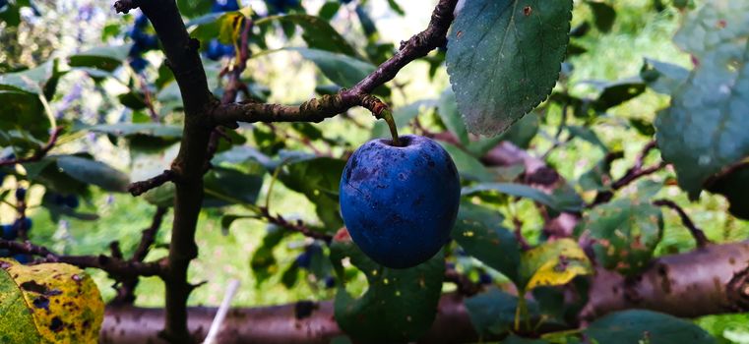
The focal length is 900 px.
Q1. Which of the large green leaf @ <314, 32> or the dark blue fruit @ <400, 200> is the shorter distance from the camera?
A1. The dark blue fruit

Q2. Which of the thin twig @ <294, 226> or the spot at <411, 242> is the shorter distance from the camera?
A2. The spot at <411, 242>

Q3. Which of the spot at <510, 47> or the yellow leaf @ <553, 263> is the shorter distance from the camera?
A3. The spot at <510, 47>

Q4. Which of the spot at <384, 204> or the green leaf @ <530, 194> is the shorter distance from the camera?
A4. The spot at <384, 204>

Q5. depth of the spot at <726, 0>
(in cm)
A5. 25.9 cm

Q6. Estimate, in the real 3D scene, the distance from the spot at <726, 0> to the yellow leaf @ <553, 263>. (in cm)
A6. 14.1 cm

